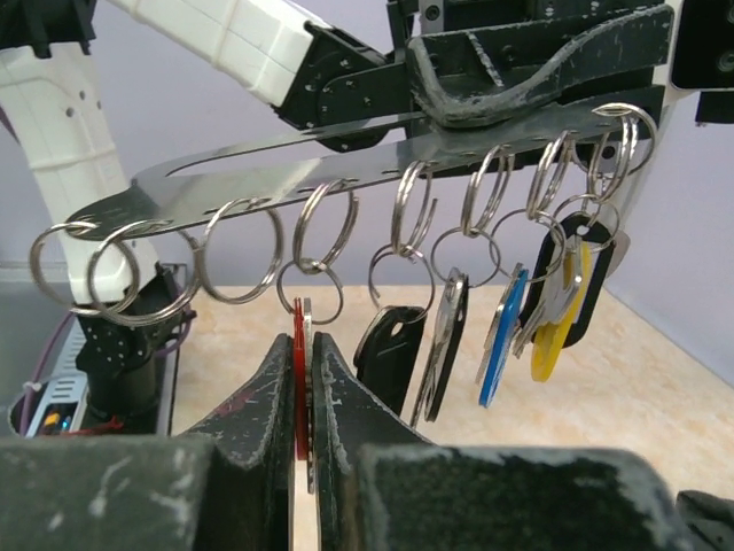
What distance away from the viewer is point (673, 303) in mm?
804

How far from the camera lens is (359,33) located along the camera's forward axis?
2.149ft

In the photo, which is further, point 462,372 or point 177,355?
point 462,372

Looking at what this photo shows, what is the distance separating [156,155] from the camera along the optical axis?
2.161 feet

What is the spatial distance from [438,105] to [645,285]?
818 millimetres

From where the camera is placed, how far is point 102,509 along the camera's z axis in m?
0.029

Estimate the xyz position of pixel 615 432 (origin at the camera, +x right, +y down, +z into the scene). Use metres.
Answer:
(0.274, 0.174, 0.573)

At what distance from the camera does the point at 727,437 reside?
0.597 metres

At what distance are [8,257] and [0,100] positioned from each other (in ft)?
1.449

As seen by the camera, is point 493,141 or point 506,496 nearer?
point 506,496

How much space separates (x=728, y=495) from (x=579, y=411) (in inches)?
5.82

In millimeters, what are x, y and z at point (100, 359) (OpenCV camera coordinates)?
(-234, 74, 413)

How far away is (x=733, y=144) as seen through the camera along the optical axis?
0.718m

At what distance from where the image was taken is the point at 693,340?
76.8 centimetres

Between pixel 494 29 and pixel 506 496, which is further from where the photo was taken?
pixel 494 29

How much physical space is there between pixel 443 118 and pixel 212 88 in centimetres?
56.6

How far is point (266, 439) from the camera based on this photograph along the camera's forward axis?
0.072 meters
